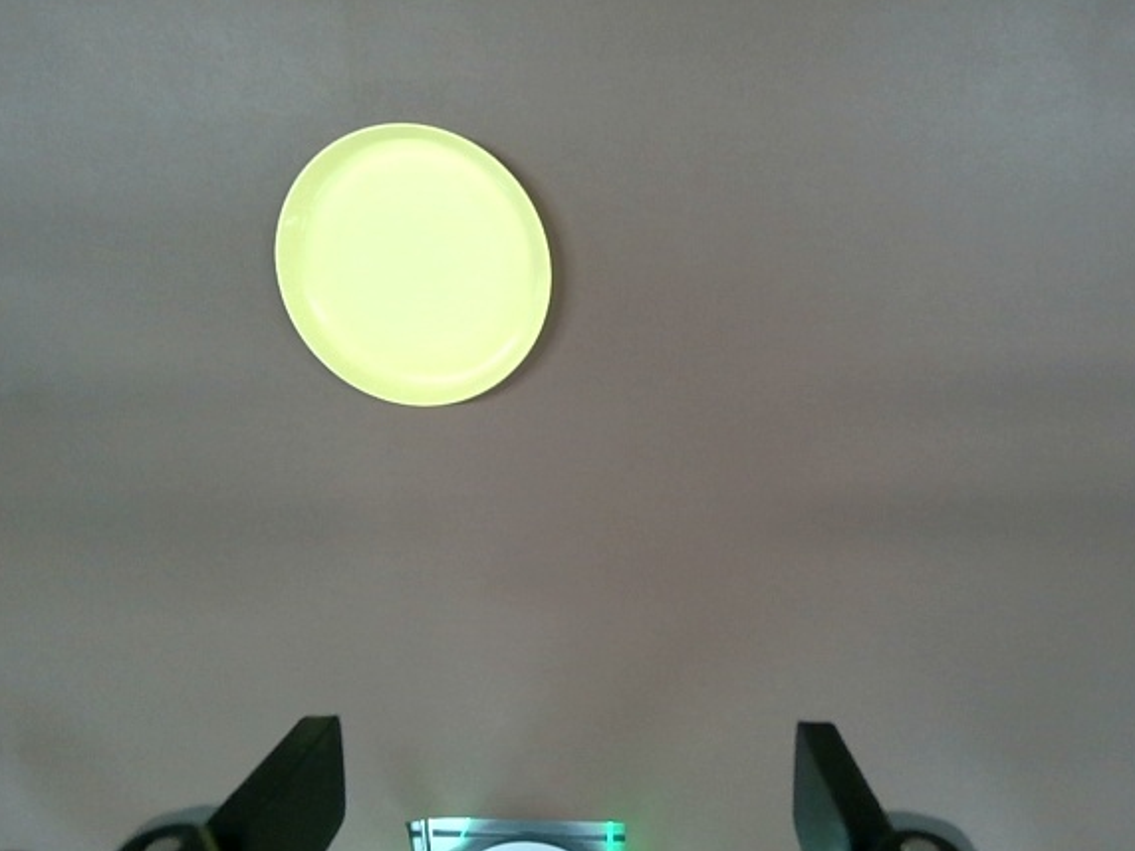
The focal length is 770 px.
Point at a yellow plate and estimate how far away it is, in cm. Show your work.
Position in the image: (415, 262)
Edges: (310, 161), (516, 367)
Span in the image = √((516 - 310)² + (367 - 161)²) = 291 px
Physical span ≈ 18.8 cm
Distance = focal length × physical span / span in the image = 770 × 18.8 / 291 = 49.7 cm
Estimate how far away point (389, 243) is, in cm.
52.2
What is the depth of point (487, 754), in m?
0.668
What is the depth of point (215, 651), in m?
0.639
